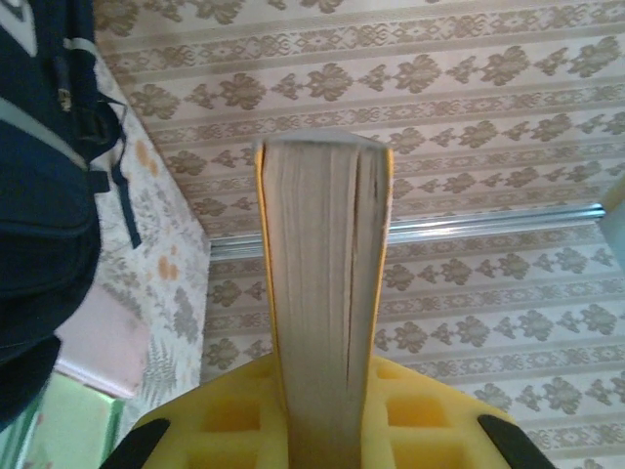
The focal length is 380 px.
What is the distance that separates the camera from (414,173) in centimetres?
78.0

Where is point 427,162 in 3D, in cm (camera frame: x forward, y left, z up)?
(75.6, -22.2, 14.4)

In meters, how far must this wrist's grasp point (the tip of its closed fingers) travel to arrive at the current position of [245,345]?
0.781

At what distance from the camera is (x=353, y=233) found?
55 mm

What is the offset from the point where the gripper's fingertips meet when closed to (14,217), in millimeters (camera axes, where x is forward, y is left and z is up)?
(100, 157, 43)

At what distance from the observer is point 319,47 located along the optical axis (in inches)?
21.01

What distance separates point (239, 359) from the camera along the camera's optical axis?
81.6 cm

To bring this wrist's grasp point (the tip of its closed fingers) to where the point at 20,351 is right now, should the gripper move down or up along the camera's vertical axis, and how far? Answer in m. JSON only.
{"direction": "down", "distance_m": 0.022}

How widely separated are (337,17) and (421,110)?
222mm

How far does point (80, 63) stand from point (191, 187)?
411mm

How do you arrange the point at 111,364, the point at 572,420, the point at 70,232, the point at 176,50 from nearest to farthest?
the point at 70,232
the point at 111,364
the point at 176,50
the point at 572,420

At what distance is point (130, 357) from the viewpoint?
42.7 centimetres

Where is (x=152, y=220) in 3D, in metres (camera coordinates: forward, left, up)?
(0.589, 0.253, 0.023)

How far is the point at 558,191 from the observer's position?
86.6cm

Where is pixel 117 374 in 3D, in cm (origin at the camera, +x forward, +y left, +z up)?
(40.0, 21.0, -14.8)

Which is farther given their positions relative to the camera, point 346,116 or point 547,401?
point 547,401

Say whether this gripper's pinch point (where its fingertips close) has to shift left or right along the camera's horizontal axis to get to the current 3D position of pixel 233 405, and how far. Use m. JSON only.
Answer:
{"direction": "left", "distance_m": 0.017}

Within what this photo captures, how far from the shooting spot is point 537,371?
0.766 meters

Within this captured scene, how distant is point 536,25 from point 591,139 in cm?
31.9

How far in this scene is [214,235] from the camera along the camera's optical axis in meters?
0.928

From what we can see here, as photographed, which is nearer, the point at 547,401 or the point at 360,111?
the point at 360,111

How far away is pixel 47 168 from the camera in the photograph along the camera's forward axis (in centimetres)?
22.6

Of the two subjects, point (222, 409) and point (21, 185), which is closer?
point (222, 409)

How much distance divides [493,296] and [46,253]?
0.853m

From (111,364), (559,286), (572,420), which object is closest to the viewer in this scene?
(111,364)

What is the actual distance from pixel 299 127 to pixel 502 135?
379 mm

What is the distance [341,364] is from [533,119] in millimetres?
762
